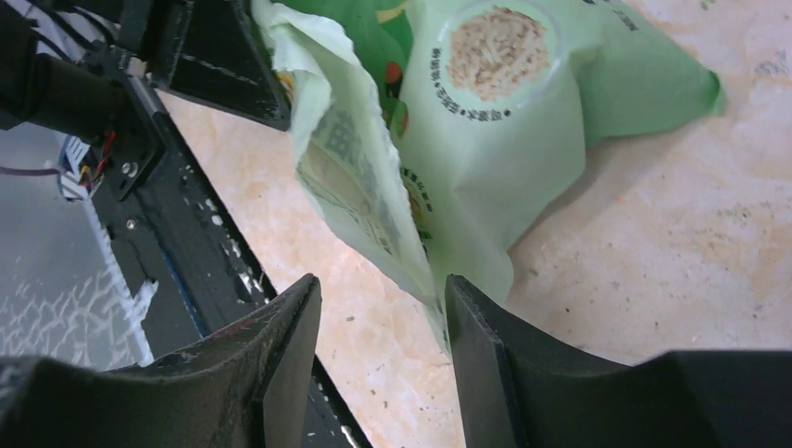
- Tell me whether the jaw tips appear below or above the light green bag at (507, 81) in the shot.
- below
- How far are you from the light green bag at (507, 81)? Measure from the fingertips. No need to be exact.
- 0.09 meters
